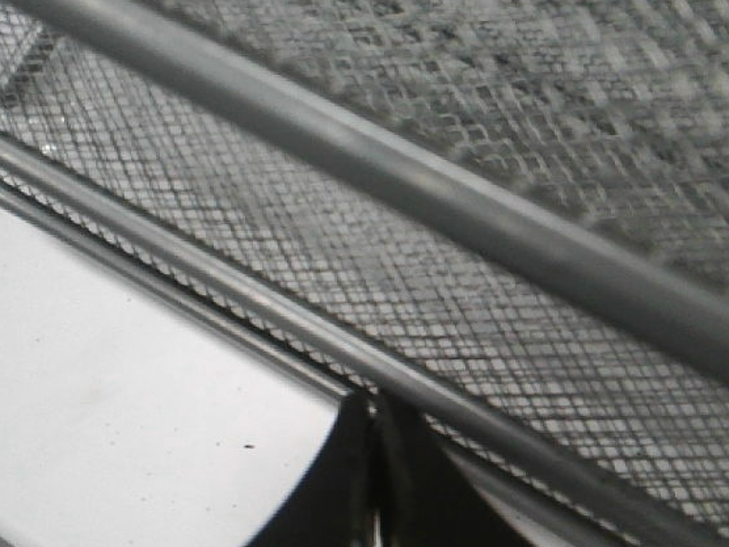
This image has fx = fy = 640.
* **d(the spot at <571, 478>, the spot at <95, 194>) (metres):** 0.135
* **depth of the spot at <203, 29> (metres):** 0.113
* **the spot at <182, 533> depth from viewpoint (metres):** 0.197
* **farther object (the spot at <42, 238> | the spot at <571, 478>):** spot at <42, 238>
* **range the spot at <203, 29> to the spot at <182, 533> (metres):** 0.150
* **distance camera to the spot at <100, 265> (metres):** 0.221
